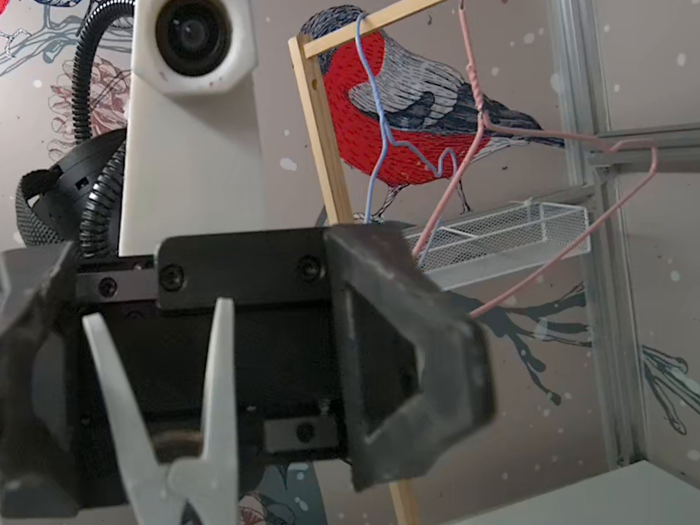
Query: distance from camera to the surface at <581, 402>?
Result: 37.8 in.
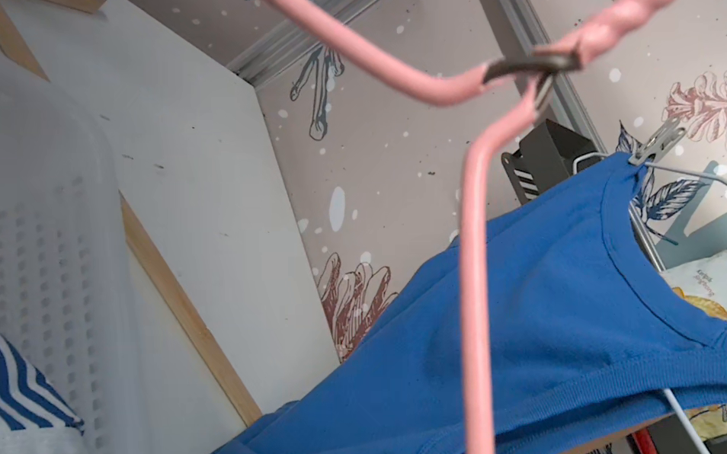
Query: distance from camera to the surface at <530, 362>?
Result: 12.9 in.
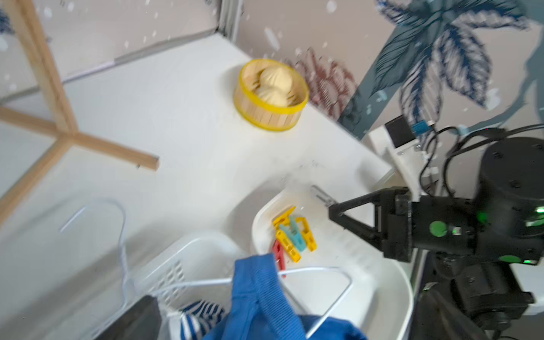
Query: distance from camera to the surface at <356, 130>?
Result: 28.4 in.
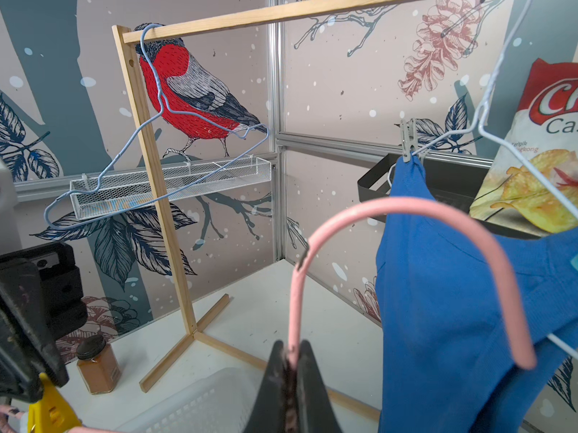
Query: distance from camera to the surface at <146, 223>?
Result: 25.1 in.
